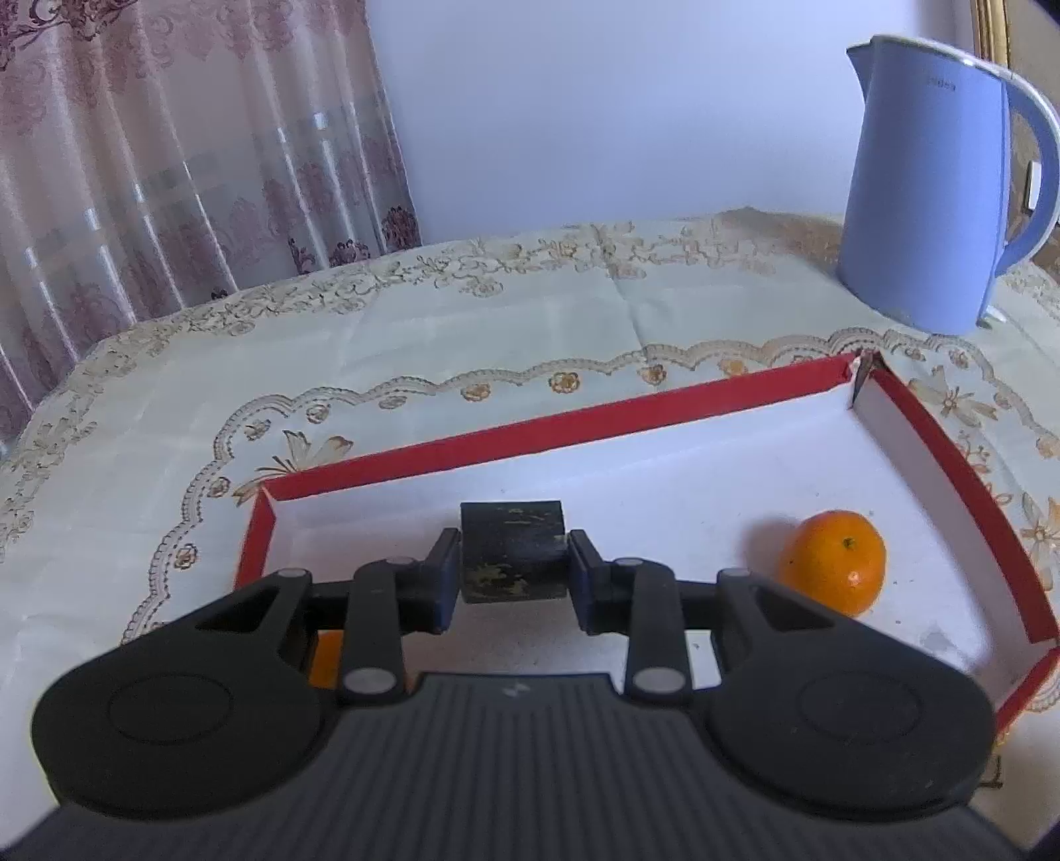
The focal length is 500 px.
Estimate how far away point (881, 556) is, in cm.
13.8
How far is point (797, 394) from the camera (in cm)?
22.1
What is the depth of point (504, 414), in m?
0.272
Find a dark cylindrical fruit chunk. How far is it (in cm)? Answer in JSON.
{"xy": [511, 560], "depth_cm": 13.7}
